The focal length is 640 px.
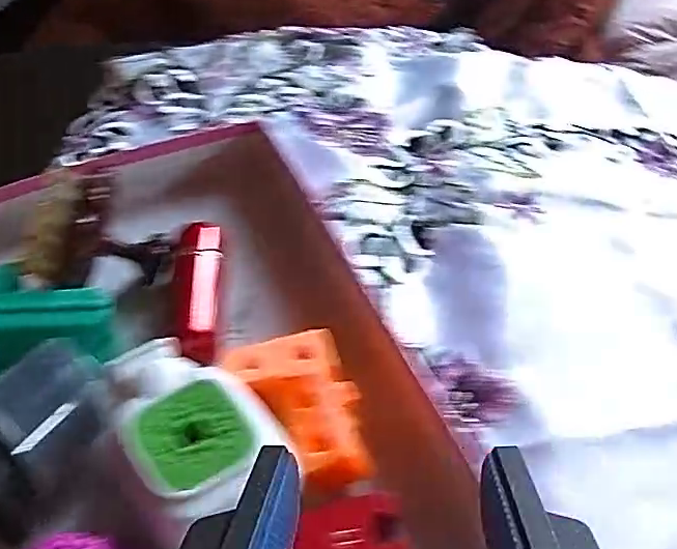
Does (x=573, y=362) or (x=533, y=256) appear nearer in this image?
(x=573, y=362)

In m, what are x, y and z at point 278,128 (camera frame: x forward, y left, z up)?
(0.386, 0.038, 0.090)

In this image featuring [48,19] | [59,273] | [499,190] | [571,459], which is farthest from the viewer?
[48,19]

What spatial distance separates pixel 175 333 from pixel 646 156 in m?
0.33

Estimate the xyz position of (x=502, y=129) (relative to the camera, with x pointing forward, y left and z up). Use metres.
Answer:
(0.405, -0.107, 0.096)

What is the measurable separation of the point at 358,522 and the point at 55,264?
0.16 metres

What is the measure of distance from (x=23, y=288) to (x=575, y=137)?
0.35 meters

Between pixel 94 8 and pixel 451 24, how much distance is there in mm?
466

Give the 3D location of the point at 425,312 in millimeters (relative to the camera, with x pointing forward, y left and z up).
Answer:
(294, -40, -18)

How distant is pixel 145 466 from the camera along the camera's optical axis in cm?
18.0

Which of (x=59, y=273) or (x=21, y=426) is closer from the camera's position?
(x=21, y=426)

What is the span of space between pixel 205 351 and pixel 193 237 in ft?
0.20

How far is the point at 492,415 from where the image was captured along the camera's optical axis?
248 millimetres

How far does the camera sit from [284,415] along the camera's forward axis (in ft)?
0.72

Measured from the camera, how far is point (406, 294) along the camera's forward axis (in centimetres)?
30.0

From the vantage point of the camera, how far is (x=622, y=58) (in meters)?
0.66

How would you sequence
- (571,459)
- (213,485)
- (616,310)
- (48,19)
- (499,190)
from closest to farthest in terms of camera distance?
1. (213,485)
2. (571,459)
3. (616,310)
4. (499,190)
5. (48,19)

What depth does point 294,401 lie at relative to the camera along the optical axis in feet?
0.73

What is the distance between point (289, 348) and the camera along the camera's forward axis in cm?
23.8

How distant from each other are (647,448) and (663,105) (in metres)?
0.34

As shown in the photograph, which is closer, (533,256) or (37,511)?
(37,511)

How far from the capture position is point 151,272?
28.3cm

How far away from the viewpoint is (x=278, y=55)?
0.45m
